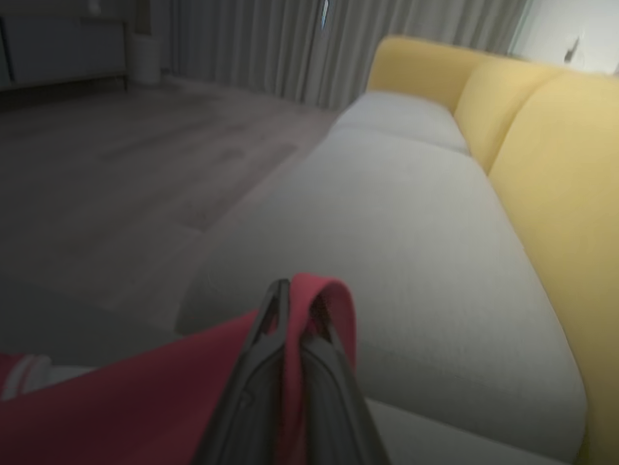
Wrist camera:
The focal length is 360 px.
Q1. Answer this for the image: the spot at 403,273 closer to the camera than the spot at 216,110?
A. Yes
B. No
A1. A

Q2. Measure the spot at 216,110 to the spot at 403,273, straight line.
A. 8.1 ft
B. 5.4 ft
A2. A

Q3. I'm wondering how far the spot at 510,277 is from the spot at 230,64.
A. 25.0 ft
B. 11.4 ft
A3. B

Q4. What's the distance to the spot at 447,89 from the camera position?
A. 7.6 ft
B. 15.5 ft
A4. A

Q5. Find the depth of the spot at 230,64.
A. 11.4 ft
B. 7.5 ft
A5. A

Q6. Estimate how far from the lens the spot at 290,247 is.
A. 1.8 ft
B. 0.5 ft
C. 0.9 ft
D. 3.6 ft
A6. A

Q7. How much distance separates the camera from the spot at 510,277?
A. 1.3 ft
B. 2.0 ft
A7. B

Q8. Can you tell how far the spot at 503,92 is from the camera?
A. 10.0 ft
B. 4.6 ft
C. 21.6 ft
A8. B

